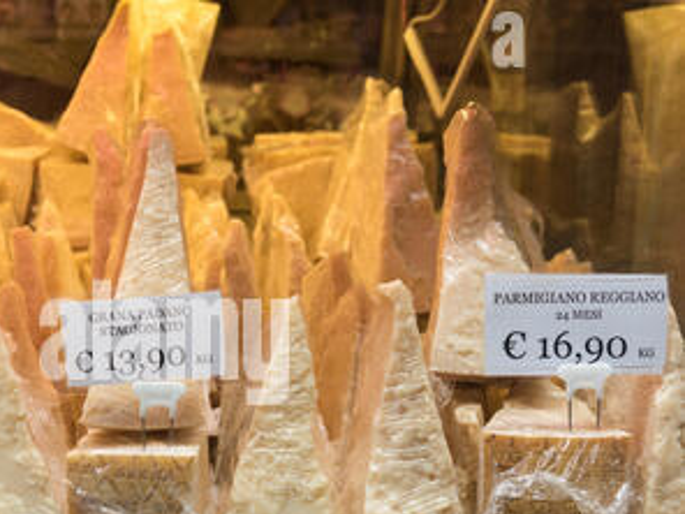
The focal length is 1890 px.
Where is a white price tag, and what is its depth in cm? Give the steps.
Location: (575, 322)
Edges: (487, 325), (665, 320)
Size in the image = sqrt((665 - 487)**2 + (325 - 320)**2) = 178 px
Real size ~ 10.9 cm
Depth = focal length * real size / size in the image = 1890 * 10.9 / 178 = 115.7 cm
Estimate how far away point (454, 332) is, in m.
1.22
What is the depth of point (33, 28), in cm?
140.7
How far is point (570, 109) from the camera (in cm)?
136.8
